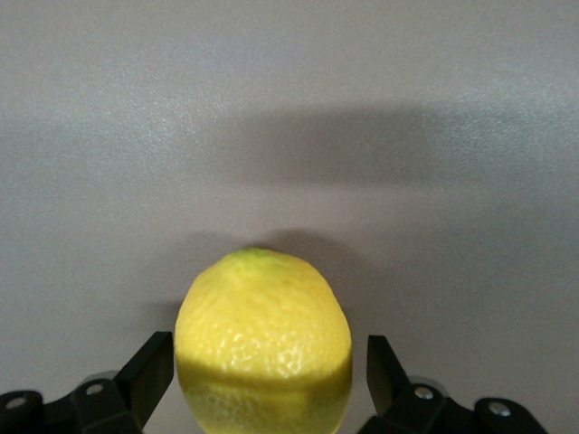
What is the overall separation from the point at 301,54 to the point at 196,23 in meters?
0.042

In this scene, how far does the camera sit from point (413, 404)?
10.0 centimetres

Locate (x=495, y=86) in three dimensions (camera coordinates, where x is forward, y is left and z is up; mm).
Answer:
(140, -81, 54)

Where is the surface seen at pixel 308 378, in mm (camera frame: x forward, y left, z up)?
(108, -5, -49)

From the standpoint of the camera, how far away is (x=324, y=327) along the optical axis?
0.114 meters

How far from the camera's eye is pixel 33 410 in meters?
0.096

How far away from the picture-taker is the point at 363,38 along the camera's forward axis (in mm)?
136

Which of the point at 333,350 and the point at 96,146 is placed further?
the point at 96,146

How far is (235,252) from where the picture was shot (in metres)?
0.128

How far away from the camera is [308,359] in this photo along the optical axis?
108 millimetres

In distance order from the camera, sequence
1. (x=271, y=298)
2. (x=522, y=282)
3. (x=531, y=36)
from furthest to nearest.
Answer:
(x=522, y=282), (x=531, y=36), (x=271, y=298)

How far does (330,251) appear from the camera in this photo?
15.4 centimetres

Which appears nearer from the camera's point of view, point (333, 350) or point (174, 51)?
point (333, 350)

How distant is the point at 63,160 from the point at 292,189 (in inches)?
3.80

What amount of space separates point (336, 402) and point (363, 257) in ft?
0.201

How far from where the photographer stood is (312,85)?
13.9 cm

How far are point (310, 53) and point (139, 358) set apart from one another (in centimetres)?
13.2

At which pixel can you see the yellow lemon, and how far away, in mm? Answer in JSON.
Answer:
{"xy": [263, 339], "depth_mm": 105}
